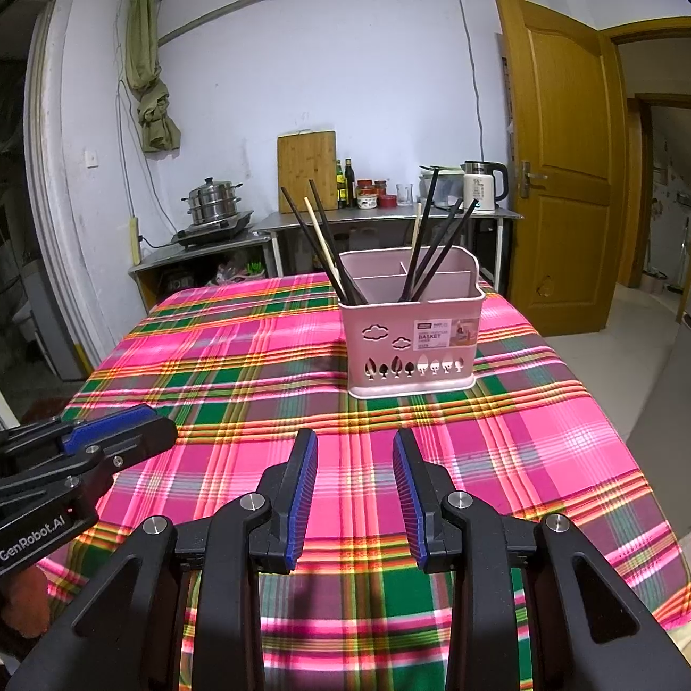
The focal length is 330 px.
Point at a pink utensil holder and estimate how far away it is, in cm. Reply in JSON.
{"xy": [406, 349], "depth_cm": 33.5}
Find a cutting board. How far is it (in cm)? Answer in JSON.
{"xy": [308, 155], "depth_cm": 145.7}
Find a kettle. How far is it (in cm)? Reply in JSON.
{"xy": [480, 174], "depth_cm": 117.6}
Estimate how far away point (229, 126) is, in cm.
137.0
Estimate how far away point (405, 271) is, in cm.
34.9
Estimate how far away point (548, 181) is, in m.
1.22
